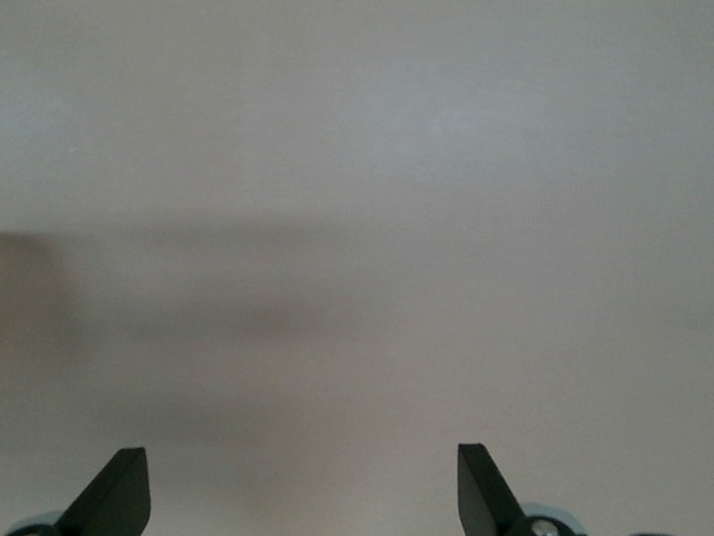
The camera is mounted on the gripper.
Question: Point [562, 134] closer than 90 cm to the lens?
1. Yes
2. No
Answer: 1.

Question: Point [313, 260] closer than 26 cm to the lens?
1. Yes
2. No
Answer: 2.

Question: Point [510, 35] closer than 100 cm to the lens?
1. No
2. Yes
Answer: 2.

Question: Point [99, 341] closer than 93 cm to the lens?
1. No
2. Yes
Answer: 2.

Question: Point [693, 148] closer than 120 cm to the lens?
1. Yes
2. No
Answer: 1.

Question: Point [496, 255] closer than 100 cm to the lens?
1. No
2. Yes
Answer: 2.

